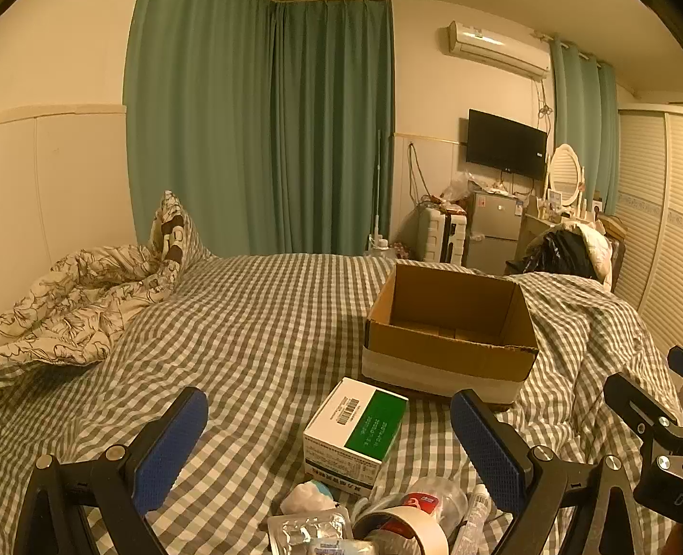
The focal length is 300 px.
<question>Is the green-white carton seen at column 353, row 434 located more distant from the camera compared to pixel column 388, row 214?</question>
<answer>No.</answer>
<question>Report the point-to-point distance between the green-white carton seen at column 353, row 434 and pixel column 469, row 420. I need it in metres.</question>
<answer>0.18 m.</answer>
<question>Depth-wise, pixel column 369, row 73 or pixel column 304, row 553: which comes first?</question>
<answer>Pixel column 304, row 553.</answer>
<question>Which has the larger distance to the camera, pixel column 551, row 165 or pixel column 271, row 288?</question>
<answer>Pixel column 551, row 165.</answer>
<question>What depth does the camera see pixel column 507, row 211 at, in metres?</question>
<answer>1.80 m.</answer>
